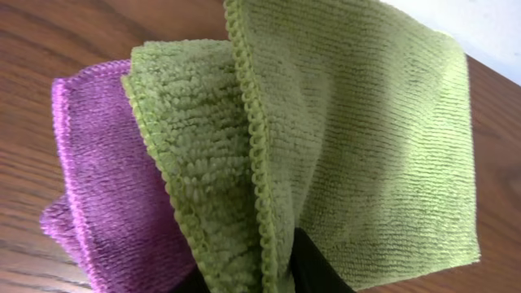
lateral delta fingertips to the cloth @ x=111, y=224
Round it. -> 6 centimeters to the left, roughly.
